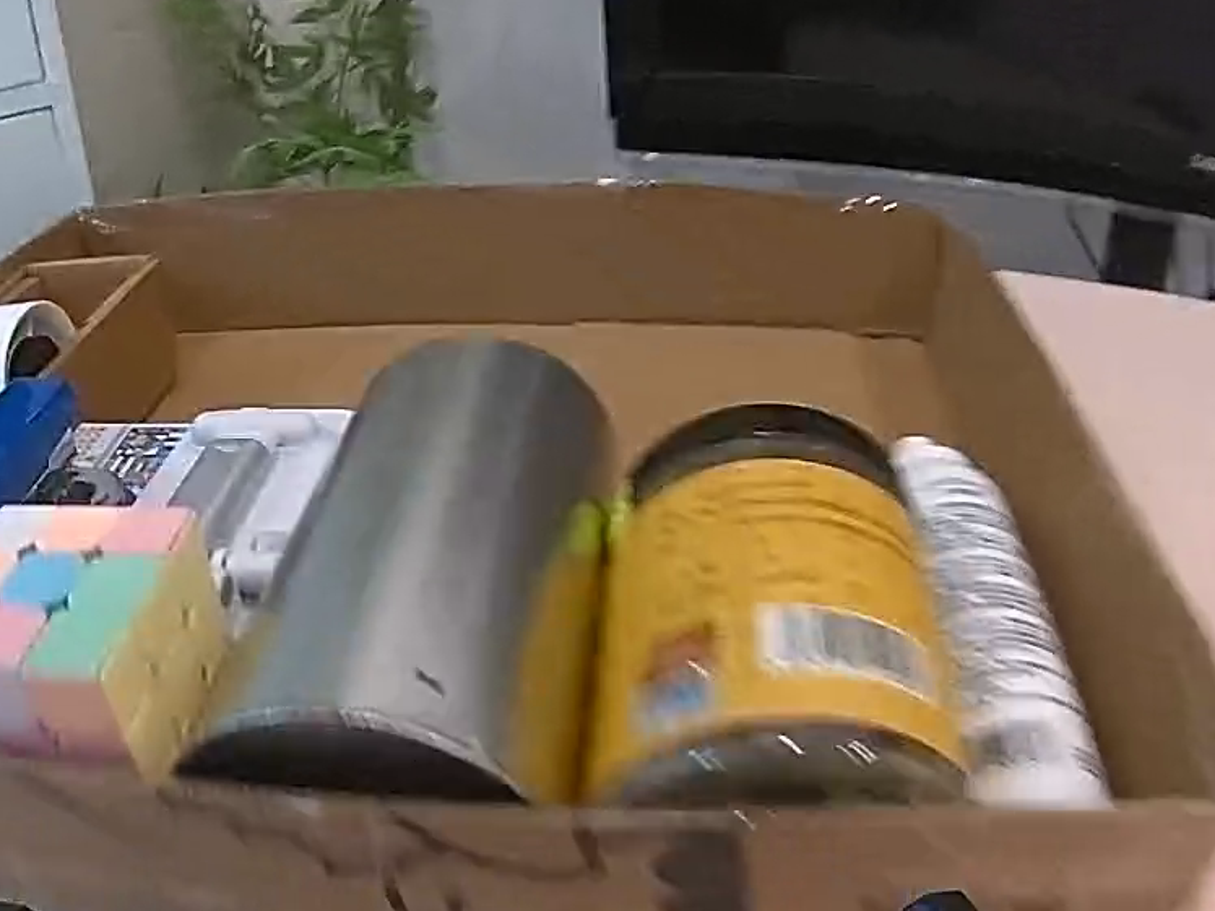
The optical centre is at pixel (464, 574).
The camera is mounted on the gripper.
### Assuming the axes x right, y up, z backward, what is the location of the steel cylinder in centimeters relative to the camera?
-1.0, 1.5, -22.7

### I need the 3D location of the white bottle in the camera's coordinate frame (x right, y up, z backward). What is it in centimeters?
15.1, -0.1, -24.9

